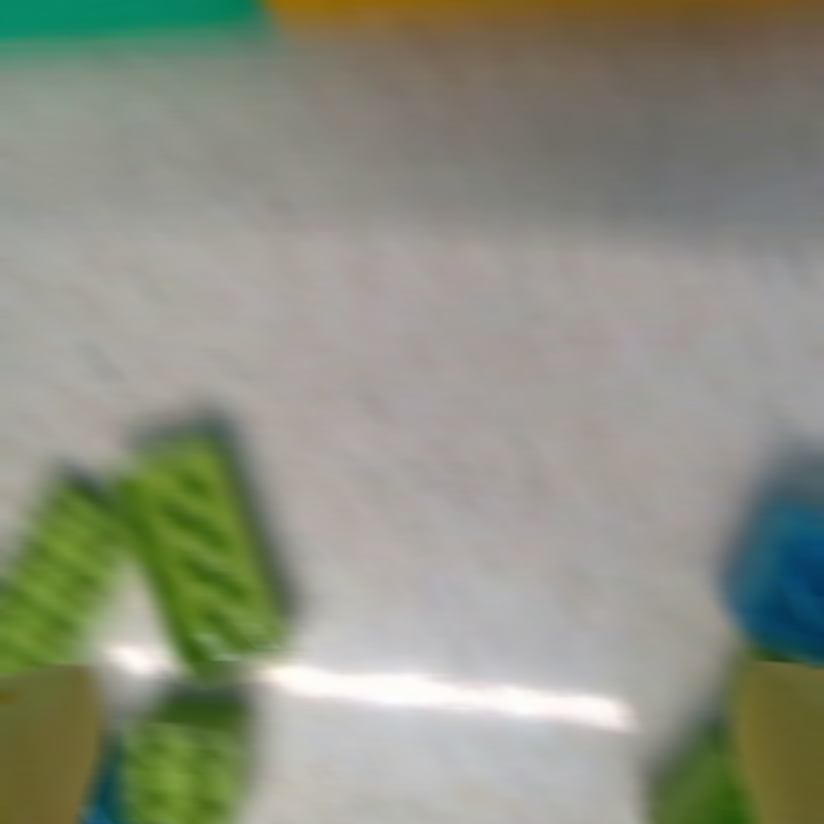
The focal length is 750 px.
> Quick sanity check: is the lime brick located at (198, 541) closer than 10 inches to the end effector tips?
Yes.
